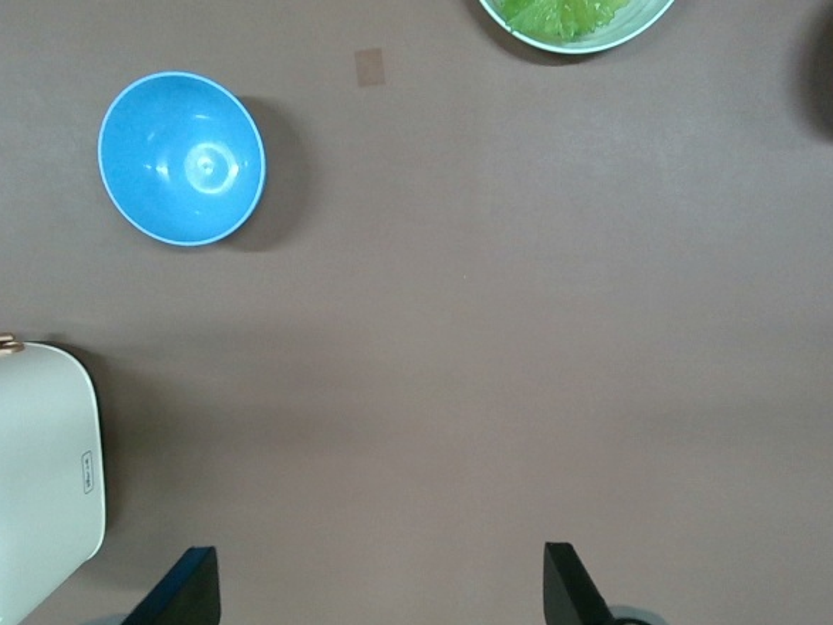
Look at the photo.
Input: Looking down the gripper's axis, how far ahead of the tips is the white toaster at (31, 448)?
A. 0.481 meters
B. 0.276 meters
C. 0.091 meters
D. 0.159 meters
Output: B
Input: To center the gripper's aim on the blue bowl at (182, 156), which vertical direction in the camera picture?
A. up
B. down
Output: A
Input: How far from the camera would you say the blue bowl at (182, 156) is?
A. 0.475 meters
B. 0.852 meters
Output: A
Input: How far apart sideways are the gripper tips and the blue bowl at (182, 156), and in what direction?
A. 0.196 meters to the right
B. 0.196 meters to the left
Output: B
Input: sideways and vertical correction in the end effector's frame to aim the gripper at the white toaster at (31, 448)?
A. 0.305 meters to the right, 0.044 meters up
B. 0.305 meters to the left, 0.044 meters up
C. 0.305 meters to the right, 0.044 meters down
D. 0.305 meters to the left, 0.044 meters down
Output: D
